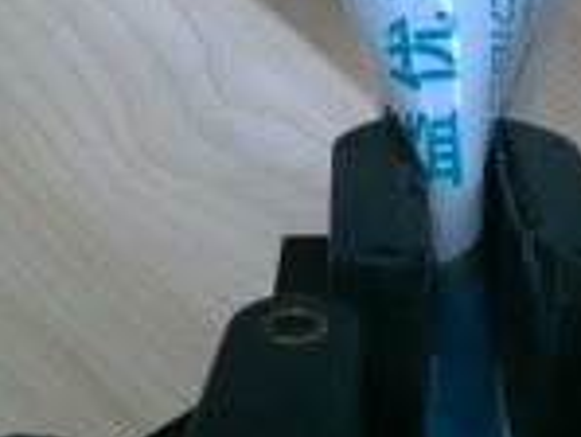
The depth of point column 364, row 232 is 8.0 cm.
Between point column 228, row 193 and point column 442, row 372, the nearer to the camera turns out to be point column 442, row 372.
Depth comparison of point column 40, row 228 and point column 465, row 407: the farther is point column 40, row 228.
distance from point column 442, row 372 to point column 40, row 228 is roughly 15.7 cm
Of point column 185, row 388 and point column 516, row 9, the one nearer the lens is point column 516, row 9.
